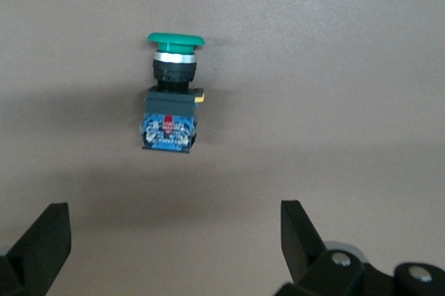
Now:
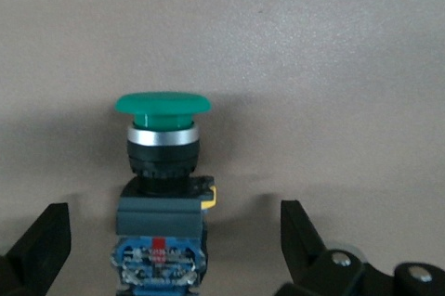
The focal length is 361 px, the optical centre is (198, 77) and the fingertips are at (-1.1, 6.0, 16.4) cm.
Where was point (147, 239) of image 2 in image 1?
[162, 116]
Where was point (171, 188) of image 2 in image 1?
[178, 90]
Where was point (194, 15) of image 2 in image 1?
out of view
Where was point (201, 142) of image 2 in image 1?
[197, 66]
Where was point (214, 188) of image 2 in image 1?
[203, 92]
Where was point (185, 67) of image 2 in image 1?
[191, 19]
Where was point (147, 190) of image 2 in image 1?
[163, 89]
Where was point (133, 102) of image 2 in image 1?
[159, 36]
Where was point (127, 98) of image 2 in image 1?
[155, 34]
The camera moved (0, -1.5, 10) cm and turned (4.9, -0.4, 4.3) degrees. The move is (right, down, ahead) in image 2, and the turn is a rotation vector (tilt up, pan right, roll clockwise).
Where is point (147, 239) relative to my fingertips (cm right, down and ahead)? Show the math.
Same point in image 1: (162, 116)
Lens distortion: small
With the camera's turn undone = (162, 116) rotated by (-4.9, 0.4, -4.3) degrees = (168, 150)
Parallax in y = 150 - 239 = -89 px
Pixels from centre = 150 - 77 = 73 px
Depth = (focal length · move down - pixels from centre · move ahead) / parallax = (361 · (-1.5) - 73 · 10) / (-89) = (-541.5 - 730) / (-89) = -1271.5 / (-89) = 14.3 cm
Right of the camera = (x - centre x) · depth / focal length = (147 - 198) · 14.3 / 361 = -2.0 cm
Down from the camera = (y - centre y) · depth / focal length = (239 - 77) · 14.3 / 361 = 6.4 cm
From the fingertips = (right, down, depth) - fingertips = (-2.0, 6.4, 14.3) - (-1.1, 6.0, 16.4) = (-0.9, 0.4, -2.1) cm
Would closing now pinch that exact spot? yes
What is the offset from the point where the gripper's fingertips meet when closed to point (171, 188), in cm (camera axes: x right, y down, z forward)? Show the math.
Same point in image 1: (178, 90)
Lens distortion: small
With the camera's turn undone = (178, 90) rotated by (-4.9, 0.4, -4.3) degrees = (183, 122)
Parallax in y = 122 - 188 = -66 px
Pixels from centre = 122 - 77 = 45 px
Depth = (focal length · move down - pixels from centre · move ahead) / parallax = (361 · (-1.5) - 45 · 10) / (-66) = (-541.5 - 450) / (-66) = -991.5 / (-66) = 15.0 cm
Right of the camera = (x - centre x) · depth / focal length = (171 - 198) · 15.0 / 361 = -1.1 cm
Down from the camera = (y - centre y) · depth / focal length = (188 - 77) · 15.0 / 361 = 4.6 cm
From the fingertips = (right, down, depth) - fingertips = (-1.1, 4.6, 15.0) - (-1.1, 6.0, 16.4) = (0.0, -1.4, -1.4) cm
Would closing now pinch that exact spot? maybe
